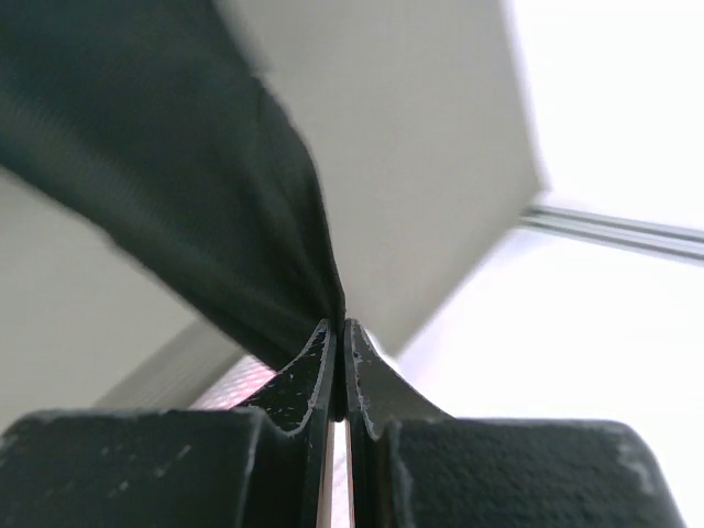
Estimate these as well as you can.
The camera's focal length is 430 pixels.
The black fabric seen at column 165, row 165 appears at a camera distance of 23.6 cm.
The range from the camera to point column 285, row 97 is 37.0 cm.
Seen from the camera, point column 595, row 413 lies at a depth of 45.1 cm.
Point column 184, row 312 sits 36.4 cm from the camera.
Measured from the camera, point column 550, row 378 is 49.8 cm away.
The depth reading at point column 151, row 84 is 24.1 cm.
